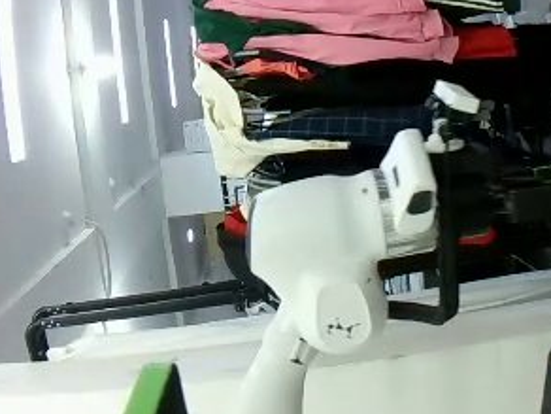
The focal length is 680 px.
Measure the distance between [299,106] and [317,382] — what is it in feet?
2.531

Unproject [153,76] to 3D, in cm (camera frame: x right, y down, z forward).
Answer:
(-111.9, -116.6, 608.2)

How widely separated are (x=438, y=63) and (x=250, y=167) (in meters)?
0.615

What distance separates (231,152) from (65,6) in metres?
2.617

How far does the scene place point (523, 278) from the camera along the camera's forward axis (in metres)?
2.357

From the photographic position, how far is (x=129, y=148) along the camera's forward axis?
531.5 cm

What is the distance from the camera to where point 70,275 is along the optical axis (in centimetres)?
368.5

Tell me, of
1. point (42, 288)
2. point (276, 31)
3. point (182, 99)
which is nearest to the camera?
point (276, 31)

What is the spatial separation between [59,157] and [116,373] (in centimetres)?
205.1

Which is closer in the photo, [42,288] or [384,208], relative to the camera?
[384,208]

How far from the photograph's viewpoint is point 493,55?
5.894ft

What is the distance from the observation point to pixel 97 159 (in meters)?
4.442

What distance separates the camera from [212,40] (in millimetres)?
1934

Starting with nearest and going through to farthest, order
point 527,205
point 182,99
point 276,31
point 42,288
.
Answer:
point 527,205 < point 276,31 < point 42,288 < point 182,99

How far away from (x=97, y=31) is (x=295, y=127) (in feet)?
10.883

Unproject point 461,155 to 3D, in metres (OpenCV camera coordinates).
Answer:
(0.167, -0.046, 0.602)

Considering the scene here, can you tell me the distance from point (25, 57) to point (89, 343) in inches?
67.56

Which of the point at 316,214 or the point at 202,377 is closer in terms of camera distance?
the point at 316,214

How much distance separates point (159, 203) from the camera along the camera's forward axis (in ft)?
19.324

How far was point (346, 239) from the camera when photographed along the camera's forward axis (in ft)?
1.997

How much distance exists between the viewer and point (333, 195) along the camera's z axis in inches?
24.22

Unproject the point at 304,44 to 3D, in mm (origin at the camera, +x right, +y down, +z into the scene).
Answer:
(73, -426, 1768)
